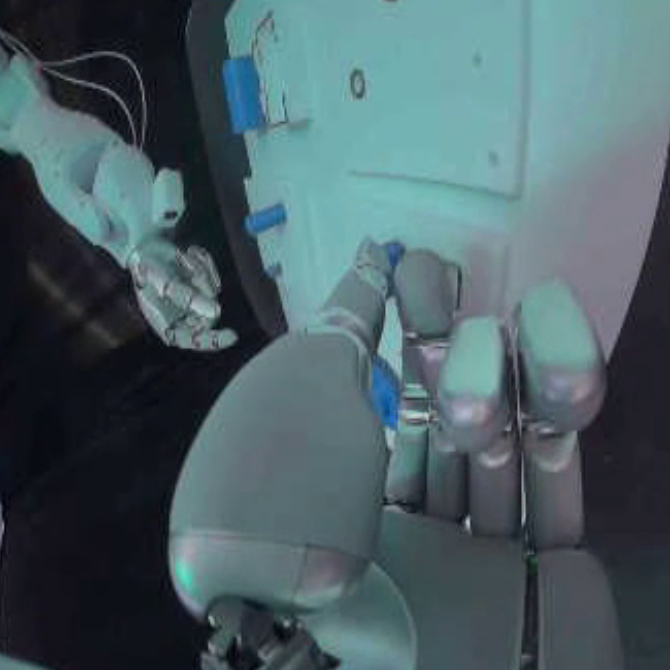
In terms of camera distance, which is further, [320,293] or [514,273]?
[320,293]

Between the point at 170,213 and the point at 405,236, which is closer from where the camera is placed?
the point at 405,236

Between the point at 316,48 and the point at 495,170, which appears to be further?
the point at 316,48

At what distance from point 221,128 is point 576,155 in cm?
47.8

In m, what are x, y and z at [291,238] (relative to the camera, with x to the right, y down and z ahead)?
(-0.044, -0.077, 0.273)

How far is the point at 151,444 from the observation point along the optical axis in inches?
36.69

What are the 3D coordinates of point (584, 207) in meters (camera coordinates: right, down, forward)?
(0.089, -0.039, 0.071)

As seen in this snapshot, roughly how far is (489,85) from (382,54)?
59 mm

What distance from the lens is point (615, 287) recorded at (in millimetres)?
69

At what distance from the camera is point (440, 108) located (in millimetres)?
100

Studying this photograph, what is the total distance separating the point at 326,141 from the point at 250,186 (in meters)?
0.182

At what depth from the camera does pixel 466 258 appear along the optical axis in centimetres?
12.2

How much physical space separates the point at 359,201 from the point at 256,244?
296 mm

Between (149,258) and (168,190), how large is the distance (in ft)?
0.224

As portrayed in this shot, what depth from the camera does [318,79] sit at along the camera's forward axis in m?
0.164

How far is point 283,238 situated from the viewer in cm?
28.7

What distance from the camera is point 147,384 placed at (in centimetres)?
113.8

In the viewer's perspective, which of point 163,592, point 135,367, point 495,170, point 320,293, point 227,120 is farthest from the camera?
point 135,367

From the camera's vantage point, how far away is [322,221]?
22.5cm

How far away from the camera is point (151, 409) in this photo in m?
1.046

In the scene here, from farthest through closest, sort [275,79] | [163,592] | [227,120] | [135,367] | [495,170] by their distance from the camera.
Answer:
[135,367] → [163,592] → [227,120] → [275,79] → [495,170]

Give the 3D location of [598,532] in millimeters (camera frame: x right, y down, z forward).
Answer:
(157, 97, 101)

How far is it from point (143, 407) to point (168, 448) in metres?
0.232
